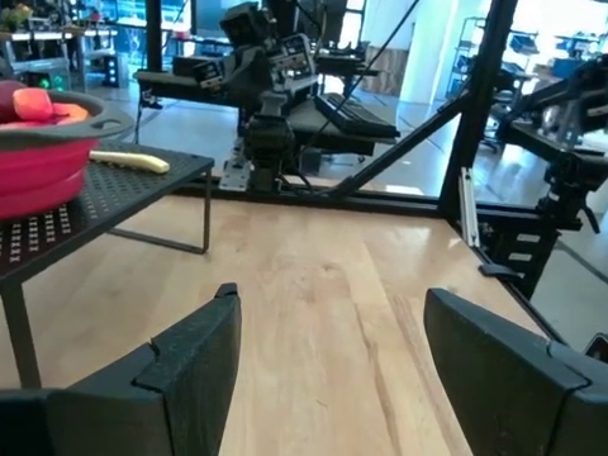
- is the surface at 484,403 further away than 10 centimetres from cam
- No.
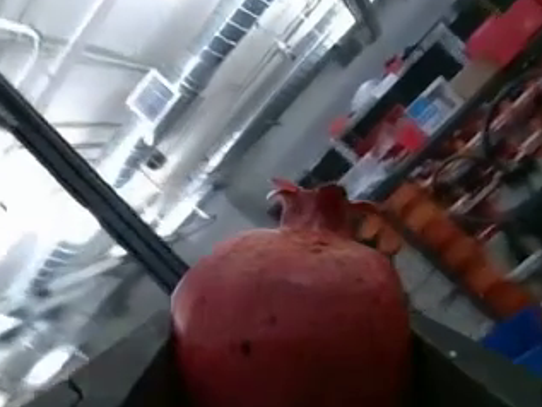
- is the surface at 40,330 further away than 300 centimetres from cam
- Yes.
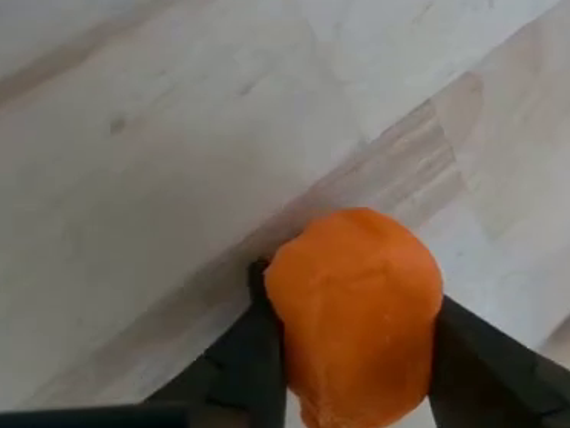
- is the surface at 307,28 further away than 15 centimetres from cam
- No.
